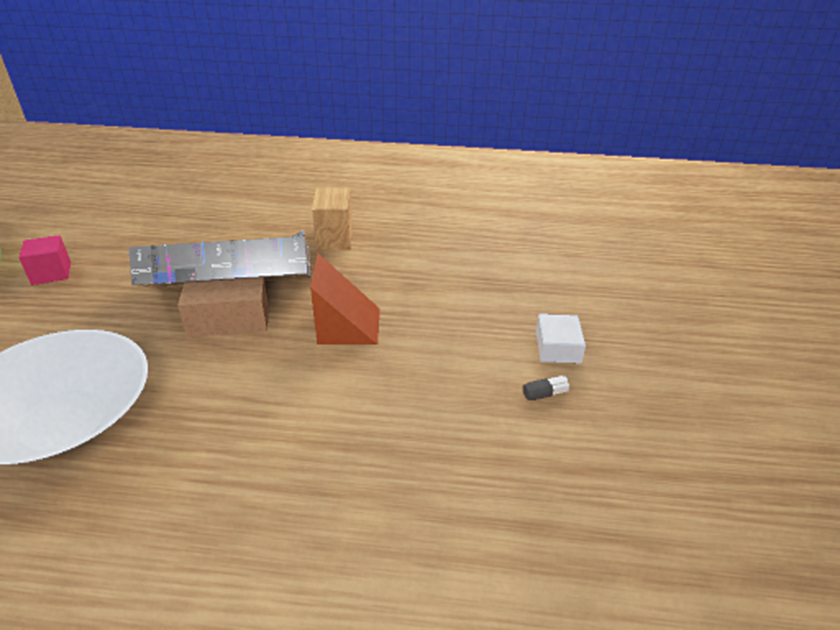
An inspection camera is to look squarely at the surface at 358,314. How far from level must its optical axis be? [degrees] around 41 deg
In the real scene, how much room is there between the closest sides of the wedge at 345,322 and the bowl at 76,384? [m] around 0.136 m
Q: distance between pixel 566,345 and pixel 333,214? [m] around 0.283 m
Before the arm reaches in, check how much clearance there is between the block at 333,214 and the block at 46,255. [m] around 0.251 m
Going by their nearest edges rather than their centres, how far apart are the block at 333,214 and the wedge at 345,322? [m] around 0.106 m
